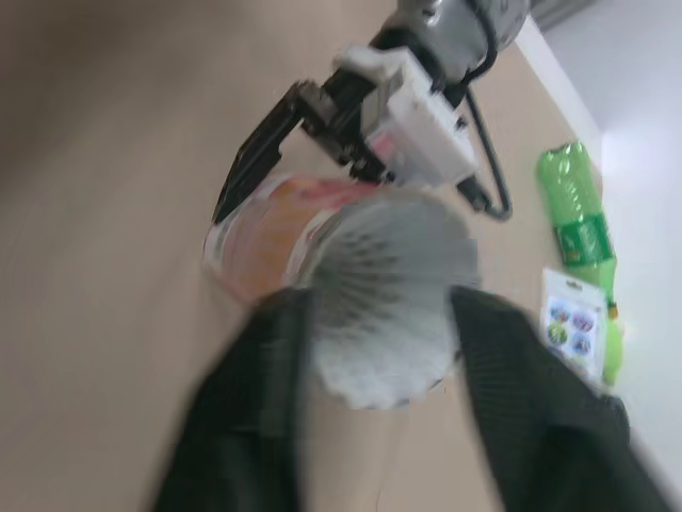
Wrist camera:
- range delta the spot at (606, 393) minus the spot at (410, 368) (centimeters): 41.9
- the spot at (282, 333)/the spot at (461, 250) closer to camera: spot at (282, 333)
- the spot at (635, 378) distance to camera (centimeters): 55.1
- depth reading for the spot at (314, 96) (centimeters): 20.0
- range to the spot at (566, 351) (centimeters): 49.5
